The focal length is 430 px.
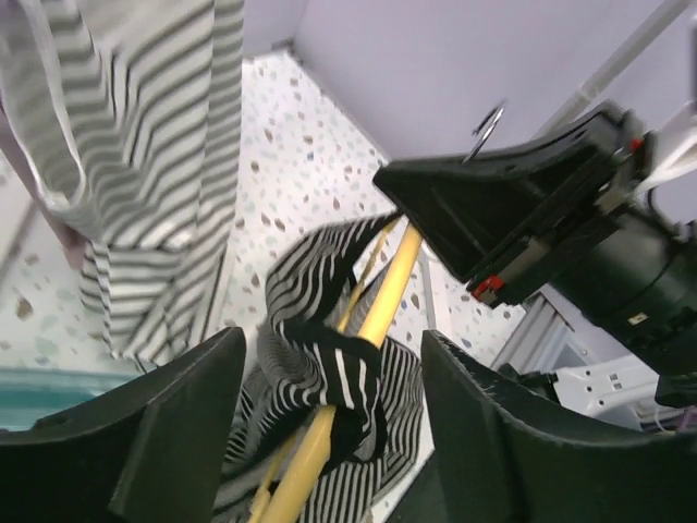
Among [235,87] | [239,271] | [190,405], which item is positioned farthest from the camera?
[239,271]

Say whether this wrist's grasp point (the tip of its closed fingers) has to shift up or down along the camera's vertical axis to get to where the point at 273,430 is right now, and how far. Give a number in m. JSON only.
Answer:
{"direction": "down", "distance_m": 0.051}

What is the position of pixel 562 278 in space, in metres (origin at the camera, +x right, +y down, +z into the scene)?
(0.100, 0.006, 0.204)

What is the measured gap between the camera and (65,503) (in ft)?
0.19

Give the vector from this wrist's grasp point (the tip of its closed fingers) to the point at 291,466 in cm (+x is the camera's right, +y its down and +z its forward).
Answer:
(-1.6, 5.1, 1.0)

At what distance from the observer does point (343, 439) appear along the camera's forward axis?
6.44 inches

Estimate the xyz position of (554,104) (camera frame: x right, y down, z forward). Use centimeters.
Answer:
(30.8, -24.9, 65.1)

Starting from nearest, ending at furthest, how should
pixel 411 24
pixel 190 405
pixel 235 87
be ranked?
pixel 190 405, pixel 235 87, pixel 411 24

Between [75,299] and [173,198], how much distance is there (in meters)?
0.19

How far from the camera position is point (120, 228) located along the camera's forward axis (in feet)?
1.27

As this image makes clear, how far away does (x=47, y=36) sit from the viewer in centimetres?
22.2

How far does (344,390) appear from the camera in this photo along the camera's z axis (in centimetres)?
16.8

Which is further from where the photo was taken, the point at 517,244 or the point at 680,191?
the point at 680,191

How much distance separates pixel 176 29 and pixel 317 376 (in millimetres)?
315

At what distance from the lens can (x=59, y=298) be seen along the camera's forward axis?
1.552 ft

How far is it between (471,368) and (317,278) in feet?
0.54

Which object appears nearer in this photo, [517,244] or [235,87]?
[517,244]

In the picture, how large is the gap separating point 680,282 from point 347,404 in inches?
6.02

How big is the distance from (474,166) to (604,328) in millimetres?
103

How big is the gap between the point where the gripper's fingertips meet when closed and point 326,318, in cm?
9.4

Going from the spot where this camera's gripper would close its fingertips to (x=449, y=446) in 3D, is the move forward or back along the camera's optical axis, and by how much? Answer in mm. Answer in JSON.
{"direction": "back", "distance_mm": 43}

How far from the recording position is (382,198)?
0.78 metres

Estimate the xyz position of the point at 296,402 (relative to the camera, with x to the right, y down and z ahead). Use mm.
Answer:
(-25, 58, 180)

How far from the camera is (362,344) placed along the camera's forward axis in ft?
0.59

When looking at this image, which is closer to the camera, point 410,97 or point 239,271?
point 239,271

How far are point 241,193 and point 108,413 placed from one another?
1.982 feet

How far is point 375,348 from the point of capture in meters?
0.18
